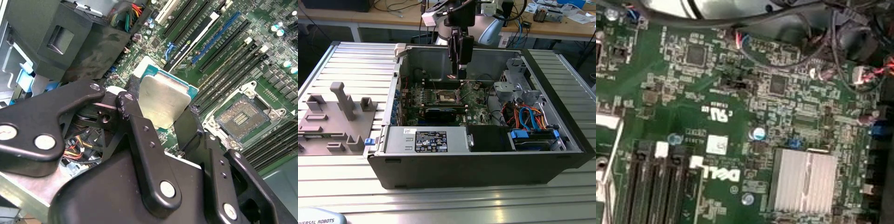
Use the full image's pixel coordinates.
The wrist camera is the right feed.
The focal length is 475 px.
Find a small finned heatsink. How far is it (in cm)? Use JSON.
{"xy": [809, 177], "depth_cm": 32.7}
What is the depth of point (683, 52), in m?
0.293
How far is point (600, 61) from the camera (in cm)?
27.1
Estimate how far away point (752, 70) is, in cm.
31.4
